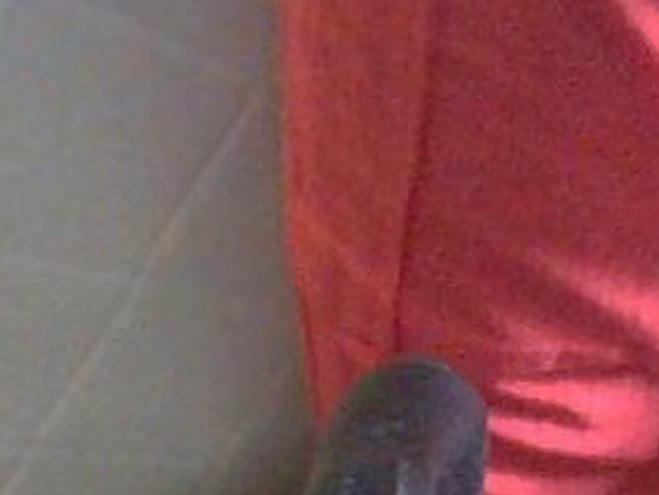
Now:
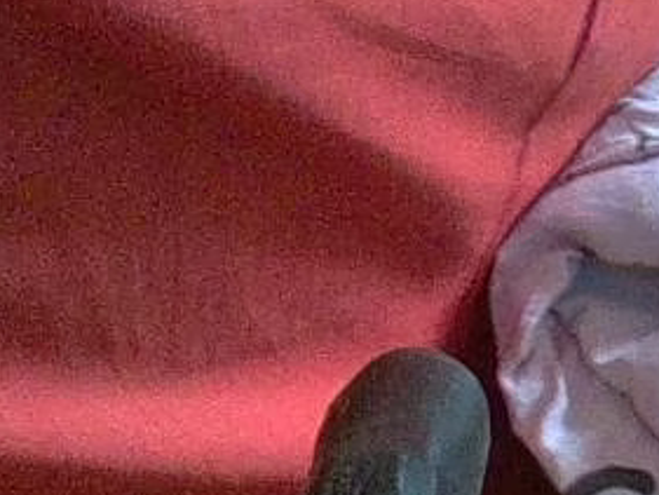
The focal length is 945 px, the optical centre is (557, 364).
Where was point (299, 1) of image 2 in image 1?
out of view
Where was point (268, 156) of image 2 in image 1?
out of view
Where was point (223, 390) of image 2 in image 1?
out of view
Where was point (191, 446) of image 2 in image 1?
out of view
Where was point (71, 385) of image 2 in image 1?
out of view
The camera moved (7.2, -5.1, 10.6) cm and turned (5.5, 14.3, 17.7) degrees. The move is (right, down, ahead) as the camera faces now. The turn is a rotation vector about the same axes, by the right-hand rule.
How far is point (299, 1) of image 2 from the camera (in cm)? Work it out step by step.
In image 1: out of view, so can't triangulate
Depth ≈ 16.5 cm
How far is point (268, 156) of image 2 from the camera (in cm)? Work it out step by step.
In image 1: out of view, so can't triangulate
Depth ≈ 18.4 cm
